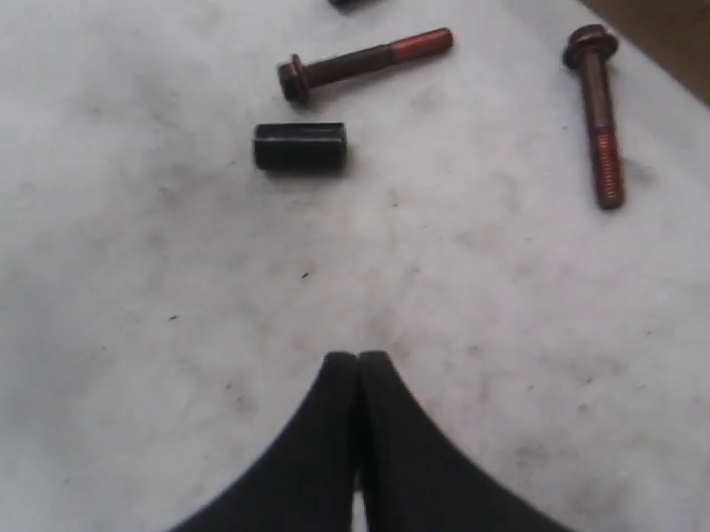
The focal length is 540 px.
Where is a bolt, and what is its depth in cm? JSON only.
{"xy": [590, 47], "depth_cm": 21.4}
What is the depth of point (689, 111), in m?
0.215
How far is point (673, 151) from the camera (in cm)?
20.8
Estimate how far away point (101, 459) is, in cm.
17.9
